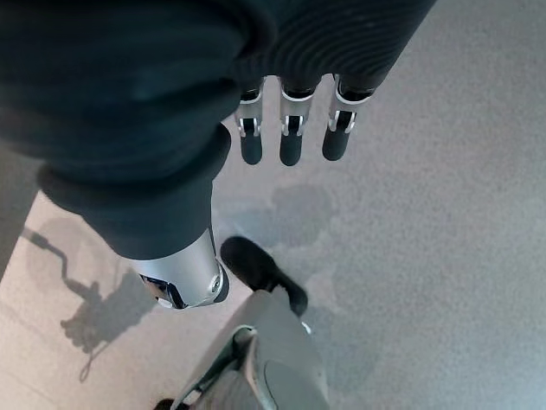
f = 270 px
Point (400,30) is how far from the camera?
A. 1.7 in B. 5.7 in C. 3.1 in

C

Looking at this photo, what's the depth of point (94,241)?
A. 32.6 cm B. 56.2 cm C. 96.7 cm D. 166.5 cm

B

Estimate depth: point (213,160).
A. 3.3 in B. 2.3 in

A

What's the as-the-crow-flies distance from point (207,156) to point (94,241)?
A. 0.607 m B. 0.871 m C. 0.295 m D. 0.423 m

A

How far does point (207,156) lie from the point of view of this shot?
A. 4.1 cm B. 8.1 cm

B

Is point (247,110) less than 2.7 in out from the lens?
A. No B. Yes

A

